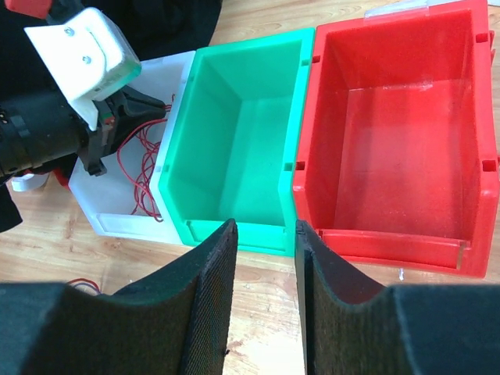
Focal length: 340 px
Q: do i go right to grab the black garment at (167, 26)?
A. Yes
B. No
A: B.
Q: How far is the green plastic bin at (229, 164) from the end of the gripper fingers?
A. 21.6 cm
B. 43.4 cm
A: A.
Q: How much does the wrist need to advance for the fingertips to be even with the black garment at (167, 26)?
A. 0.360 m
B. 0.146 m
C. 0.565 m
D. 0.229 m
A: A.
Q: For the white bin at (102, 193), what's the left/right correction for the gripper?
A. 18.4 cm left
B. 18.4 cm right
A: A.
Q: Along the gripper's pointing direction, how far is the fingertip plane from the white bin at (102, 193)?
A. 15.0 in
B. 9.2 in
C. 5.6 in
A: C.
